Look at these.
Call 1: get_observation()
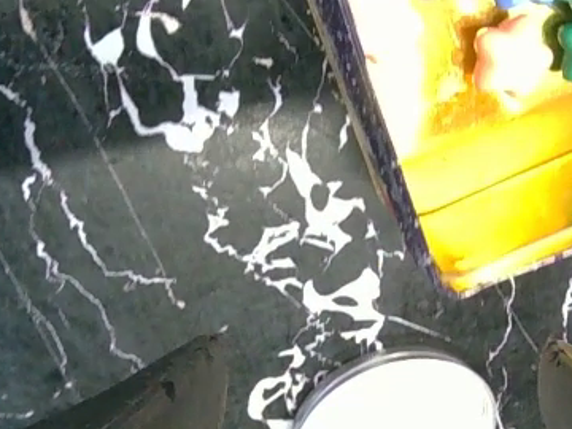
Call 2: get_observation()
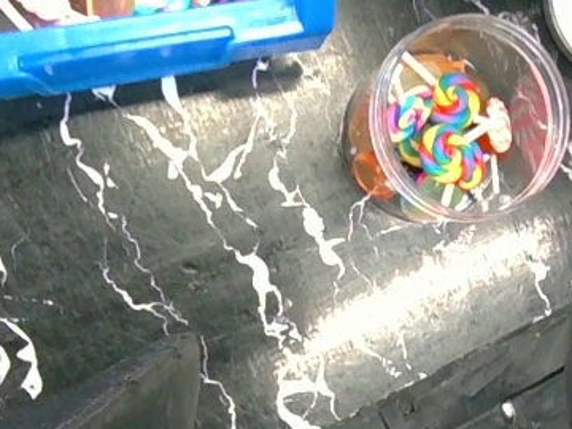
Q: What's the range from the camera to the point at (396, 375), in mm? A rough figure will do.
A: 323 mm.
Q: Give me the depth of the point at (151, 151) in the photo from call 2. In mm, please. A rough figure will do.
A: 314 mm.
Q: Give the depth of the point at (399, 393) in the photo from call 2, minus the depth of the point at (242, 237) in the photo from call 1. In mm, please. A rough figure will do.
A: 101 mm.
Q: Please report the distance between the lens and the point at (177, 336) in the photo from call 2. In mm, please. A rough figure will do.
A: 312 mm.
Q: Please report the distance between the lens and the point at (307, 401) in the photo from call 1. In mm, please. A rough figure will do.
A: 258 mm.
